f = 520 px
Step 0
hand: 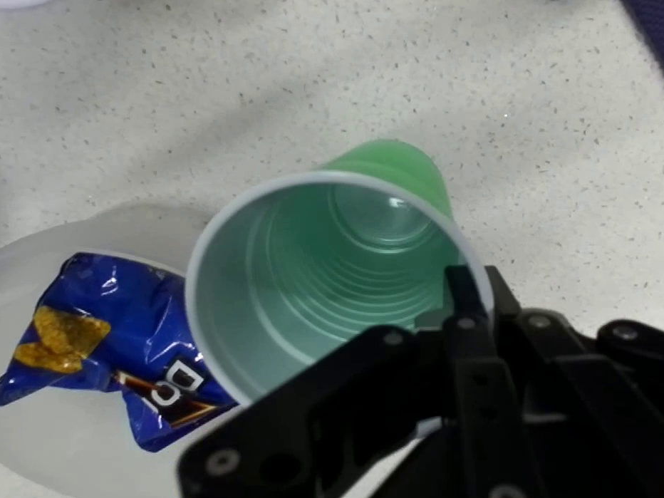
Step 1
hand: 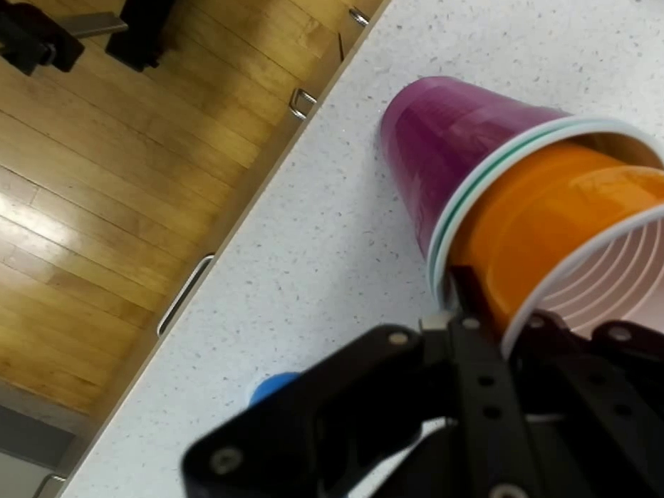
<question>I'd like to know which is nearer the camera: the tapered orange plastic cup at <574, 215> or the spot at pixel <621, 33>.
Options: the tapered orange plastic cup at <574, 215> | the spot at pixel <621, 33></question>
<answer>the tapered orange plastic cup at <574, 215></answer>
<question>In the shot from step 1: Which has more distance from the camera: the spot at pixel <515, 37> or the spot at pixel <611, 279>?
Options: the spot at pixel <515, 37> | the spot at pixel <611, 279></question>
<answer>the spot at pixel <515, 37></answer>
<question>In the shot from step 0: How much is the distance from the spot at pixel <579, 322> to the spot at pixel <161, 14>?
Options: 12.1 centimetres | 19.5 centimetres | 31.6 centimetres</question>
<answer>31.6 centimetres</answer>
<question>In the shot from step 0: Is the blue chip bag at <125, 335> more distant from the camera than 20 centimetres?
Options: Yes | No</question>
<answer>Yes</answer>
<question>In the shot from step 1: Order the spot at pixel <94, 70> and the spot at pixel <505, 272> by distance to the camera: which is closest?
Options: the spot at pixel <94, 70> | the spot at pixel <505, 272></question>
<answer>the spot at pixel <505, 272></answer>
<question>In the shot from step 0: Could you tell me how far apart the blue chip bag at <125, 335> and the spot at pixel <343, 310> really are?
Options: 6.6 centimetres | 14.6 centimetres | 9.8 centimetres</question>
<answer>14.6 centimetres</answer>
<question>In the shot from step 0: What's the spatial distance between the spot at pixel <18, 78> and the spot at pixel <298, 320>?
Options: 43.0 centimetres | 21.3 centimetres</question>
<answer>21.3 centimetres</answer>
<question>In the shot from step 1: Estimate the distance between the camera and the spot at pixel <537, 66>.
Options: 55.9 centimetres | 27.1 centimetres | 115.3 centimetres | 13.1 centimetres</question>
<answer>27.1 centimetres</answer>
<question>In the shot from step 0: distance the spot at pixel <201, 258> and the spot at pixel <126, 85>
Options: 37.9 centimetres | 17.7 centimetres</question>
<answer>17.7 centimetres</answer>
